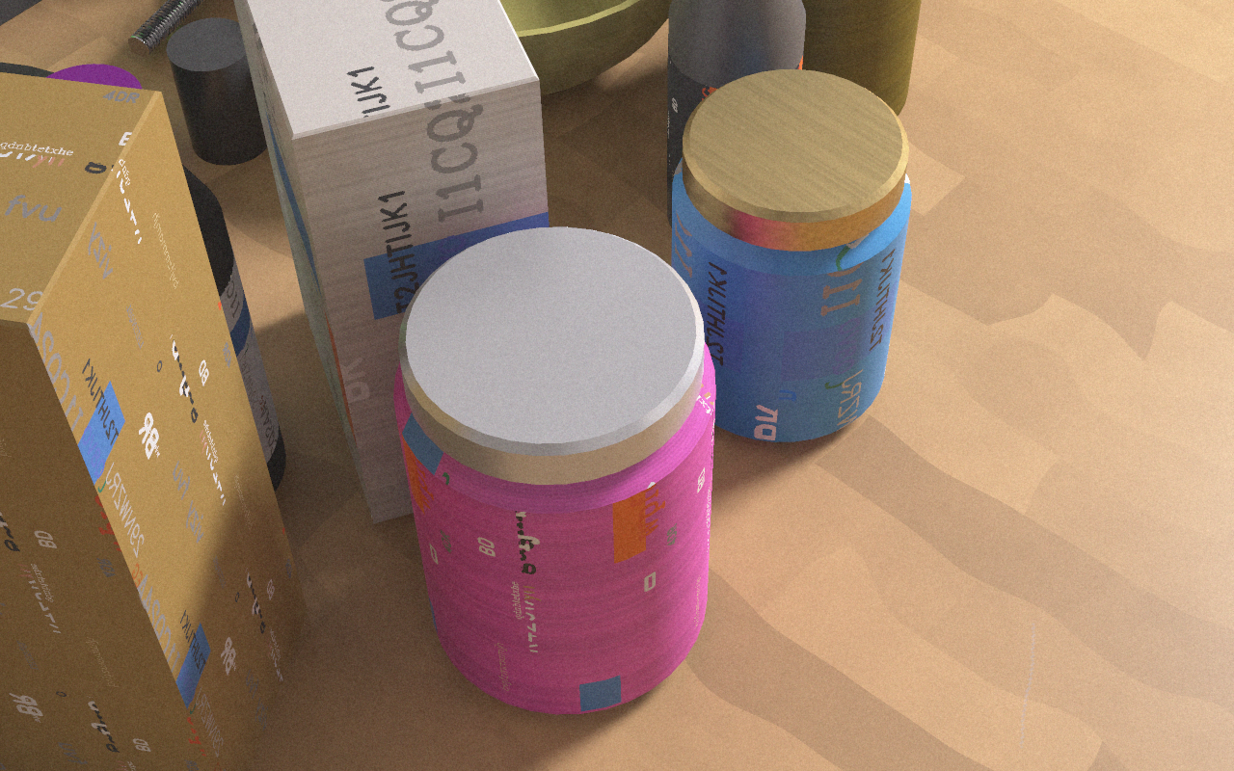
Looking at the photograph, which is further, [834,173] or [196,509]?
[834,173]

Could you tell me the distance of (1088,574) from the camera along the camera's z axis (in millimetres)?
514

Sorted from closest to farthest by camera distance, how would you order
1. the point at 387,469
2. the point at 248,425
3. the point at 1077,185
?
1. the point at 248,425
2. the point at 387,469
3. the point at 1077,185

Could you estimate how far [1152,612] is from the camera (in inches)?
19.88

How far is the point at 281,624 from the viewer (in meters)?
0.486

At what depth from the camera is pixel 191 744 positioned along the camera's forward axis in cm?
43.6

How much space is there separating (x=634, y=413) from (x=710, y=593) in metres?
0.126

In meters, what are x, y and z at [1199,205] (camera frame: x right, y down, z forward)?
(0.206, -0.064, 0.613)

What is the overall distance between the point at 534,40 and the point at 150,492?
0.855ft

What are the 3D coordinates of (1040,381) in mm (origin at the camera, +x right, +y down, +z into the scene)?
(138, -1, 562)

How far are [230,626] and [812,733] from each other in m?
0.161

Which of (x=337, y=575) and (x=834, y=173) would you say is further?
(x=337, y=575)

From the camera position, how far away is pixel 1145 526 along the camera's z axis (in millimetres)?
524

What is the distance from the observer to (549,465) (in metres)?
0.398

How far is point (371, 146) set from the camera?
1.375ft

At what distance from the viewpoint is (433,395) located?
1.328ft

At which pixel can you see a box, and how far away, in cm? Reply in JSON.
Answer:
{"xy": [389, 176], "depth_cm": 42.8}

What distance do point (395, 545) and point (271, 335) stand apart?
0.324 feet
